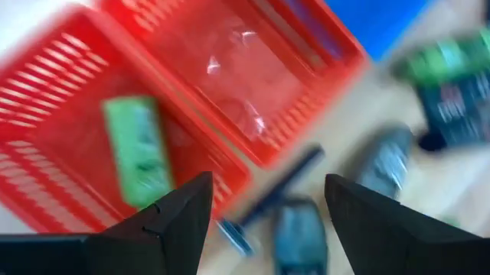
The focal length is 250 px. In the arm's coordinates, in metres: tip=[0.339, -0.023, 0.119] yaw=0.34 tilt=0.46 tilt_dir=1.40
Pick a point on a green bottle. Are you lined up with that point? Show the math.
Green bottle: at (452, 58)
Going straight down, the gripper lands at: (246, 173)
Error right in the image ≈ 0.203 m
Error up in the image ≈ 0.100 m
Image right, in the arm's axes = (cos(yaw), sin(yaw)) = (cos(0.34), sin(0.34)) = (0.943, 0.333)
Image up, in the arm's axes = (-sin(yaw), cos(yaw)) = (-0.333, 0.943)
Move = error right × image right + error up × image up = 0.203 × (0.943, 0.333) + 0.100 × (-0.333, 0.943) = (0.158, 0.162) m
New position = tip + move = (0.339, -0.023) + (0.158, 0.162) = (0.497, 0.139) m
Distance to move = √(0.158² + 0.162²) = 0.226 m
Lined up (within 0.02 m)? 0.226 ≥ 0.02, so no
